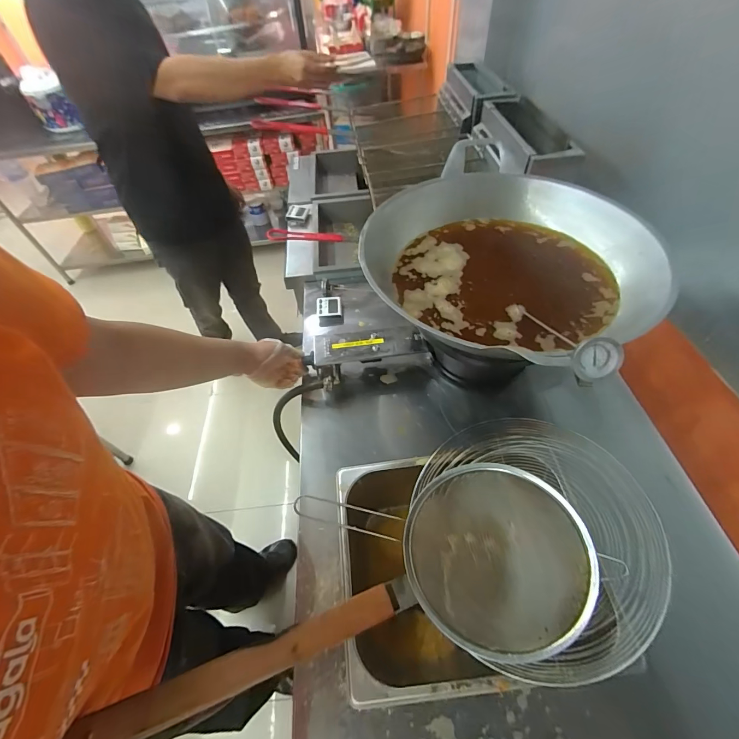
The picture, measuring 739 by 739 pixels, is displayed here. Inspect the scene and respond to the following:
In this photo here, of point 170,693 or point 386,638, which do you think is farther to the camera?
point 386,638

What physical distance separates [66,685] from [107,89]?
132.1 centimetres

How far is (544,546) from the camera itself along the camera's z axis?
0.46m

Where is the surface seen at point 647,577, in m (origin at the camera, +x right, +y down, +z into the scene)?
(0.298, 0.223, 0.394)

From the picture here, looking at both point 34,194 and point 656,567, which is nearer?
point 656,567

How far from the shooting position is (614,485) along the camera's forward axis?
1.456ft

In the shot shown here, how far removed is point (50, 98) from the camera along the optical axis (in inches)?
67.11

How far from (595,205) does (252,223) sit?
2.30 metres

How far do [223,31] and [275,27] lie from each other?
26.4cm

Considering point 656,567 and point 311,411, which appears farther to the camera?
point 311,411

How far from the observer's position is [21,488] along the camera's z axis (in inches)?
8.92

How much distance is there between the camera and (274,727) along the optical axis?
1251 millimetres

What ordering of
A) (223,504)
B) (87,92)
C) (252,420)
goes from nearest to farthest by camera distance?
(87,92)
(223,504)
(252,420)

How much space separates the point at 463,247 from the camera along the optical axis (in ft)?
2.44

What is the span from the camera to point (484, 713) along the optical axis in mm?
486

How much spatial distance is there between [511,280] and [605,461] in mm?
352

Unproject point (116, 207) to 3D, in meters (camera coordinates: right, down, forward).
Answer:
(-1.508, -0.967, 2.089)

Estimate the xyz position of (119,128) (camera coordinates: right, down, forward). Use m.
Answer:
(-0.743, -0.719, 1.040)

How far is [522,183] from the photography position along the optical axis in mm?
763

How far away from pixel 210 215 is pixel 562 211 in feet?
3.87

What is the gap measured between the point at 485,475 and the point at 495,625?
0.17 metres

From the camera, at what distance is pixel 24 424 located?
235 millimetres

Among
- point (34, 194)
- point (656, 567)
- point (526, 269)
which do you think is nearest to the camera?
point (656, 567)
